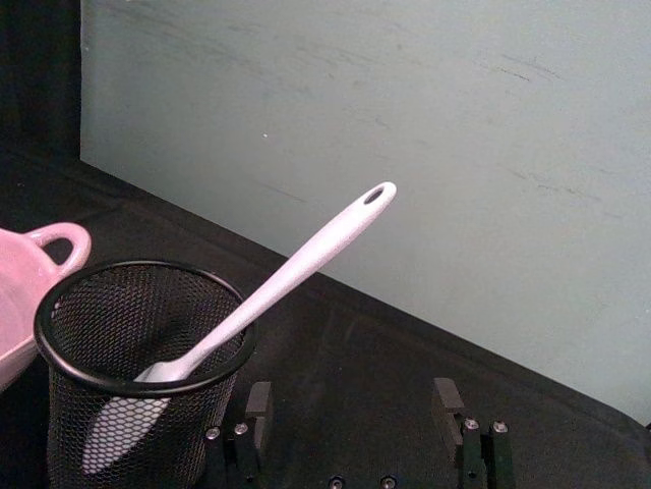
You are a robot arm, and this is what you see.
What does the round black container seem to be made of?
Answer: Metal mesh
Which is the closer of the two, the spot at pixel [197, 295] or the spot at pixel [303, 86]?
Answer: the spot at pixel [197, 295]
depth from camera for the spot at pixel [580, 172]
Answer: about 60.2 cm
Give the depth of the spot at pixel [196, 475] relative to the camera.
Answer: about 20.0 cm
10 cm — is the spoon @ [296, 270] closer than that to the camera?
Answer: no
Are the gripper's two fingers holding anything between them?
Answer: No, there is nothing between the fingers.
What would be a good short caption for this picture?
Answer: Pale utensil in a black holder
